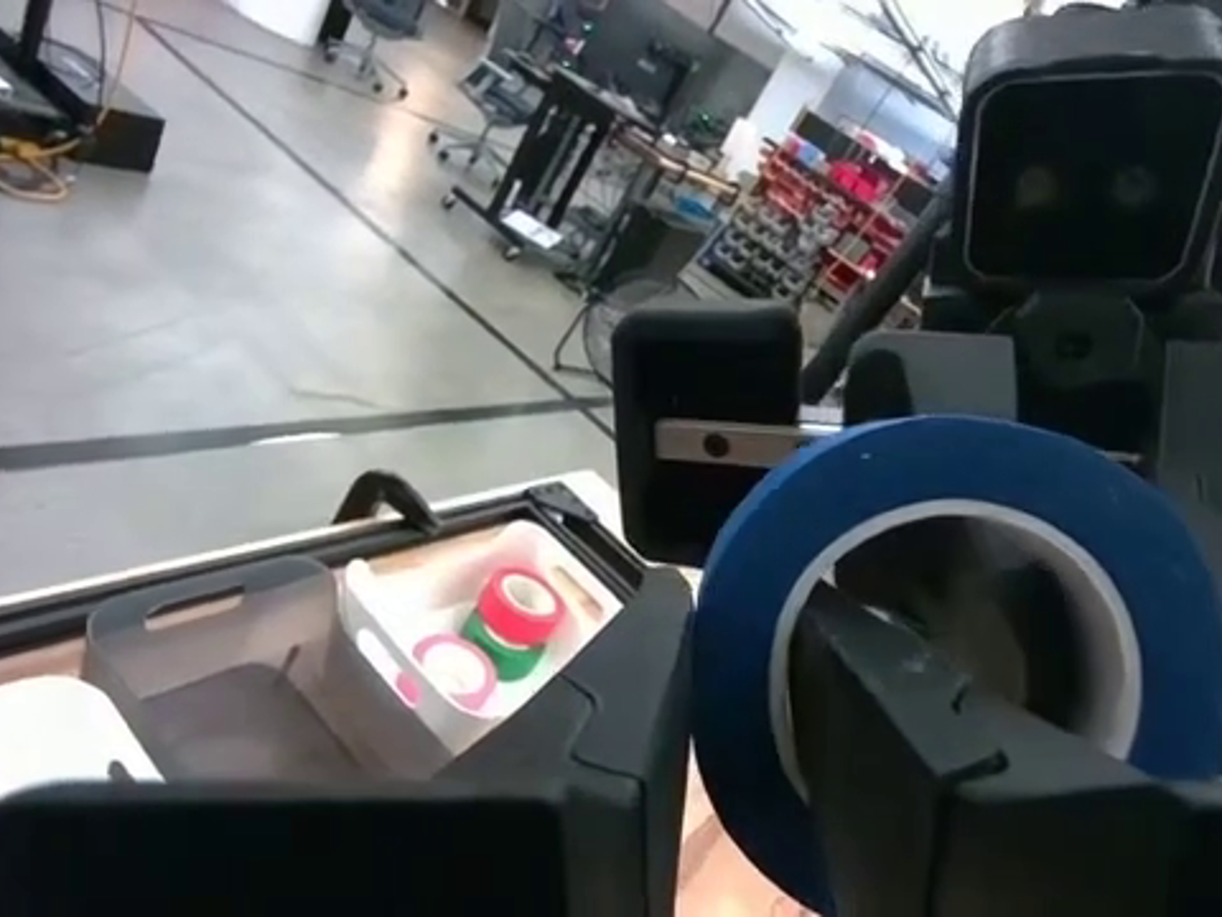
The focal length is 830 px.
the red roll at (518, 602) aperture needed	5.9 centimetres
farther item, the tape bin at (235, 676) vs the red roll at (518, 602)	the red roll
